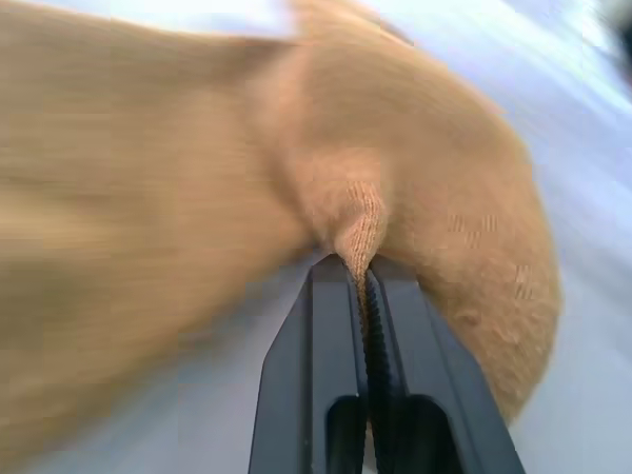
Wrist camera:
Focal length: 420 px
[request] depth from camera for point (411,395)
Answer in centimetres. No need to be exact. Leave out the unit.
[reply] 6
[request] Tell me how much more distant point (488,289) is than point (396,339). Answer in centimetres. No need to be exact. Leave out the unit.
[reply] 3
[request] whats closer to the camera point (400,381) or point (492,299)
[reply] point (400,381)
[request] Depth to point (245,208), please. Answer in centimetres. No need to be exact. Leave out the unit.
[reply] 10
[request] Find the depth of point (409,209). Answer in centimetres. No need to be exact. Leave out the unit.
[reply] 10
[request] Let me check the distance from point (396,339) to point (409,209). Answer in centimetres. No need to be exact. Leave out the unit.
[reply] 4
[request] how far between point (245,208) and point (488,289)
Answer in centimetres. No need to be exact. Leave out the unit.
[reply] 6
